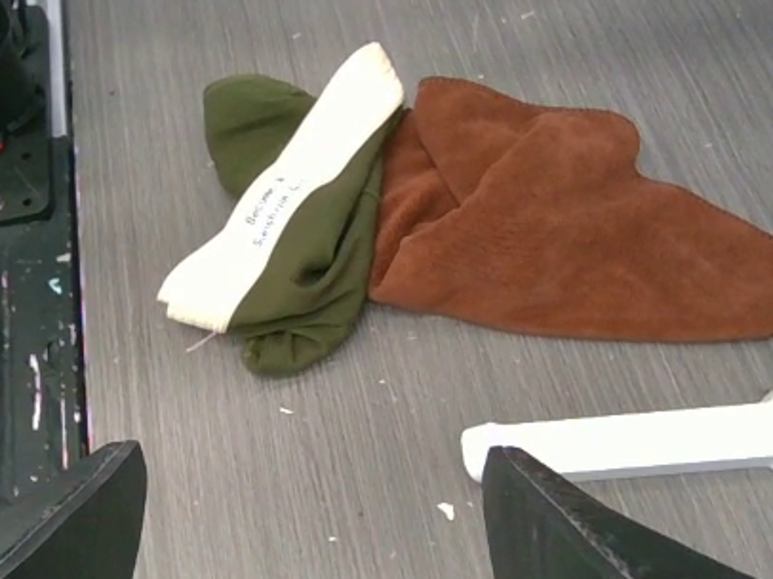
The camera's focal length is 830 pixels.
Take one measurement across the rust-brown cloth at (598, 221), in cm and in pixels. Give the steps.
Actual size ≈ 13.8 cm
Edges: (574, 335), (622, 116)
Size in pixels = √((622 - 574)² + (335 - 116)²) = 224 px
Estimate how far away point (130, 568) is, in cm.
13.8
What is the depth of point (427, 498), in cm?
44.4
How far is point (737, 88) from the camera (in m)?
0.55
